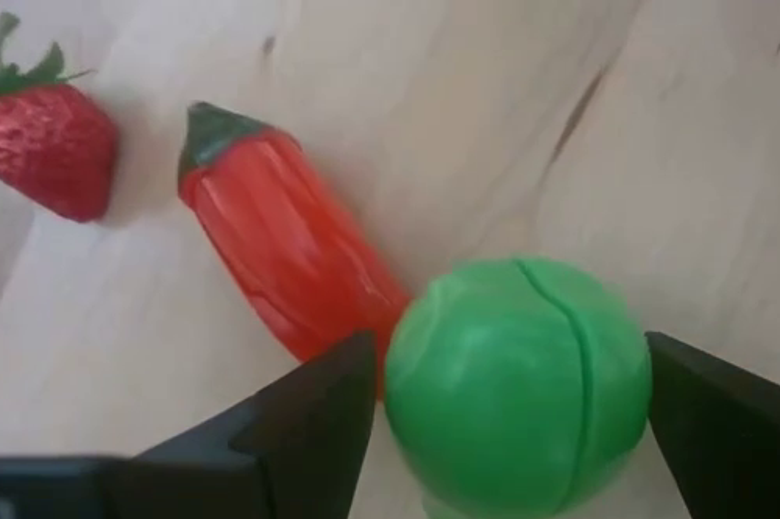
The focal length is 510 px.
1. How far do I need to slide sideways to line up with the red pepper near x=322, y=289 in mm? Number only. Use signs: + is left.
39
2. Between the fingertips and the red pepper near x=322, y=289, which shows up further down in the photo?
The fingertips.
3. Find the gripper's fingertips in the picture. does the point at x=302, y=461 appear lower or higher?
Lower.
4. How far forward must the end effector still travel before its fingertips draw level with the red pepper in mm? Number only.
9
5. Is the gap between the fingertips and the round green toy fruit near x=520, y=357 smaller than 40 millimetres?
Yep.
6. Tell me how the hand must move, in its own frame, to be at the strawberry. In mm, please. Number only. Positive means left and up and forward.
[115, 45, 35]
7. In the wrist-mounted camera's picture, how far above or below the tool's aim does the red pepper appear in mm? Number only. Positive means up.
14
